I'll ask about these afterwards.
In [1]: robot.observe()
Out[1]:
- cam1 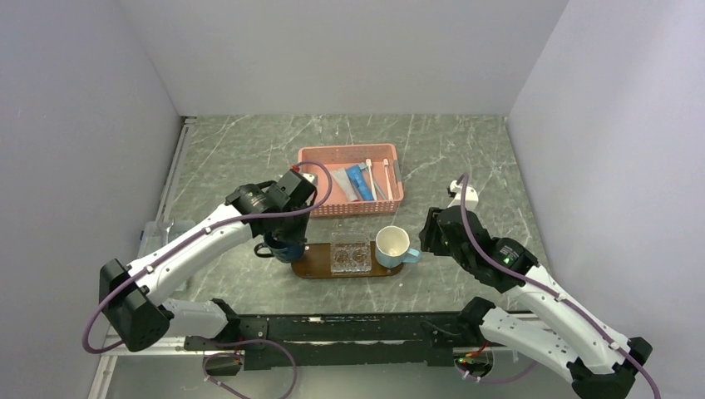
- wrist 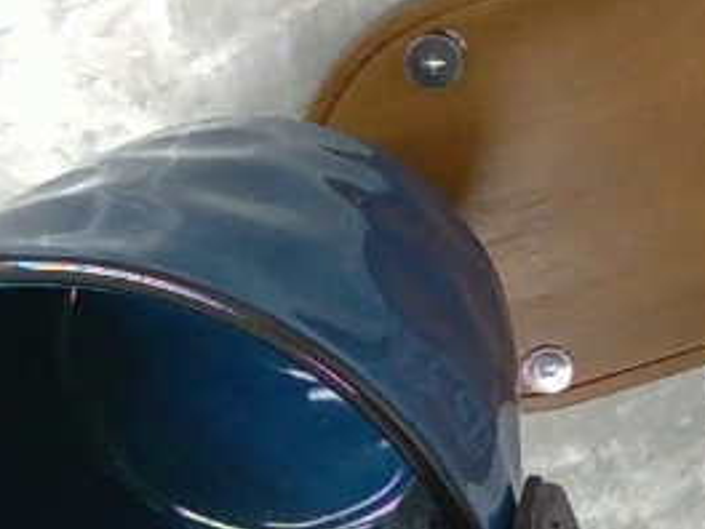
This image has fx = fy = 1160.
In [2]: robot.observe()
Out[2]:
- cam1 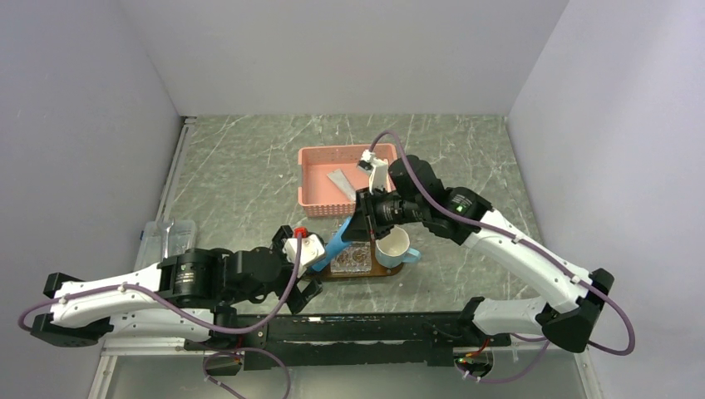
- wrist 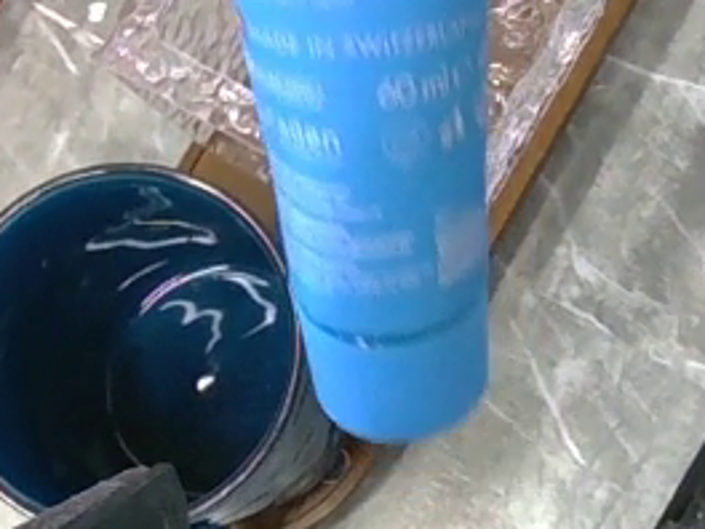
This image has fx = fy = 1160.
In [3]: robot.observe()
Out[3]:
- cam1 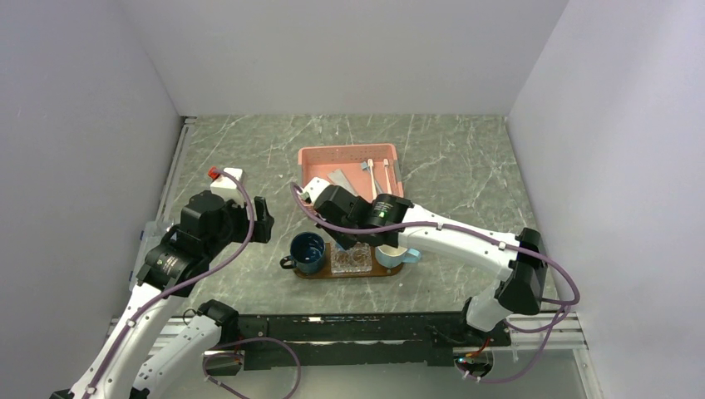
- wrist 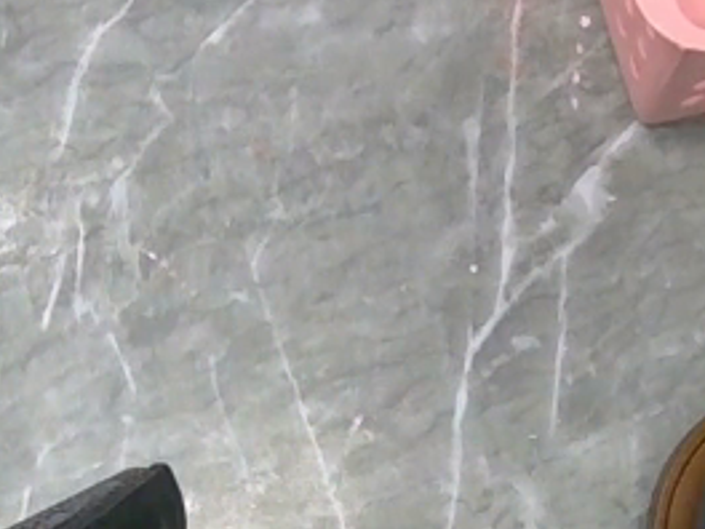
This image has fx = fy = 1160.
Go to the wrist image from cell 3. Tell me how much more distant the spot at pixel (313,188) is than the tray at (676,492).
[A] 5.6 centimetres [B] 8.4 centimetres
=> A
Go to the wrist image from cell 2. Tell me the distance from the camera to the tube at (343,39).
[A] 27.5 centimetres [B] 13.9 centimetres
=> B
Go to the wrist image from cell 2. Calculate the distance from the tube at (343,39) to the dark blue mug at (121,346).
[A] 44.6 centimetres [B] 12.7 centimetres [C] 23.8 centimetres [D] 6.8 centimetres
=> C
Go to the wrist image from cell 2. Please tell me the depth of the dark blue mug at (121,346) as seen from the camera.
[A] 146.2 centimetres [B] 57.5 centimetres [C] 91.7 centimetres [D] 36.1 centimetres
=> D
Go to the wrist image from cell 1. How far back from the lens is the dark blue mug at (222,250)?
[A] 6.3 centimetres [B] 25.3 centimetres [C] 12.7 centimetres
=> C
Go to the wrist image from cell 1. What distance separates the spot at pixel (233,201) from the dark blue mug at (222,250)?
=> 1.5 centimetres.
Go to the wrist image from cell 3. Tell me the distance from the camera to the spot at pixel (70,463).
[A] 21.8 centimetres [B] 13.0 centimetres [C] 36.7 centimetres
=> C
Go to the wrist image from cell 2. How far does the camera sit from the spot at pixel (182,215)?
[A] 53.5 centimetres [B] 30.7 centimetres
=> B
